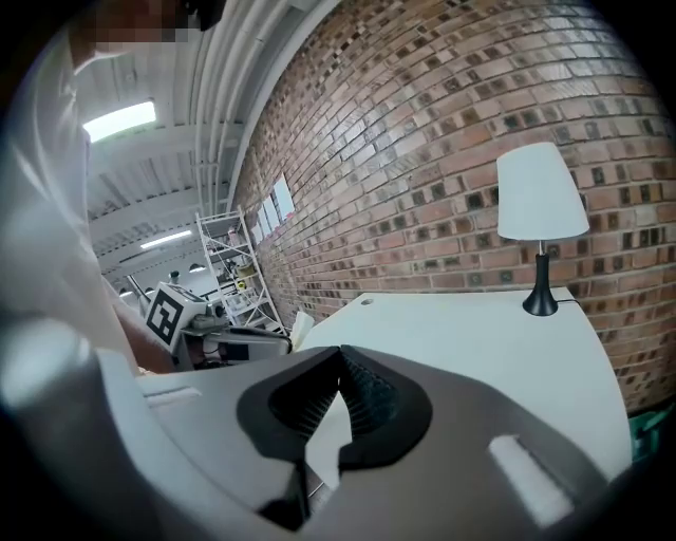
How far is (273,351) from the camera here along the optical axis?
0.178 m

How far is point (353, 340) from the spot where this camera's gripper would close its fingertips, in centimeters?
38.1

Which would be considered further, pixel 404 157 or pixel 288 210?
pixel 288 210

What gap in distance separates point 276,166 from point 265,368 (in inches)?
54.55

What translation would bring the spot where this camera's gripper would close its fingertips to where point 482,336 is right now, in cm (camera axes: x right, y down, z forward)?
(32.3, 9.9, 16.4)

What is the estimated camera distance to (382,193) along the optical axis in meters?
0.579

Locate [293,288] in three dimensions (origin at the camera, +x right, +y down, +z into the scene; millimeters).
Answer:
(-460, 200, 1503)

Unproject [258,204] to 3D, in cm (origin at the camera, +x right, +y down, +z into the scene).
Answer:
(-88.1, -68.5, 153.0)

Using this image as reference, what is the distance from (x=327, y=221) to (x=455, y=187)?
0.623m

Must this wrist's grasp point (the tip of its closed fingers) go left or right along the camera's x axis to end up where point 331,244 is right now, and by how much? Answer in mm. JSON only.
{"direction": "left", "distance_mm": 47}

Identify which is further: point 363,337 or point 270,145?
point 270,145

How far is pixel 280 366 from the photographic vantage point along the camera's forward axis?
0.220 feet

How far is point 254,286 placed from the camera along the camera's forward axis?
234.3 cm

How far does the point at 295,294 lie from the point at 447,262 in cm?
133.1

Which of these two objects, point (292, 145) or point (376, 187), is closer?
point (376, 187)

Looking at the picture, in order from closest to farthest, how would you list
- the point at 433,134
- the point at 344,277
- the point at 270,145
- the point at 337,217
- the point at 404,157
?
the point at 433,134, the point at 404,157, the point at 337,217, the point at 344,277, the point at 270,145

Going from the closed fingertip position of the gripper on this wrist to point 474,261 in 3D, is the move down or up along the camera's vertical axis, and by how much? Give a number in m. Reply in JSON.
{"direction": "up", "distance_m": 0.075}

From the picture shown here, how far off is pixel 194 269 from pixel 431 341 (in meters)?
5.166

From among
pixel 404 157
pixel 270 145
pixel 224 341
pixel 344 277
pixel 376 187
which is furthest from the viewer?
pixel 270 145

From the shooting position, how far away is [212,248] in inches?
69.29

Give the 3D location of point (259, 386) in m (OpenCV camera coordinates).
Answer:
(-0.032, 0.046, 0.050)

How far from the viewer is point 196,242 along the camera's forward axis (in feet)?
11.200

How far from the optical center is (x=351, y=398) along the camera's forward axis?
0.268 feet

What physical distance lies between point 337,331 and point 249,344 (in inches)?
15.78

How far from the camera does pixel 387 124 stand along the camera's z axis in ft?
1.489

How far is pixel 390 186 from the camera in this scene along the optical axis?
54.6 centimetres

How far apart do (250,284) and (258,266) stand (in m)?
0.608
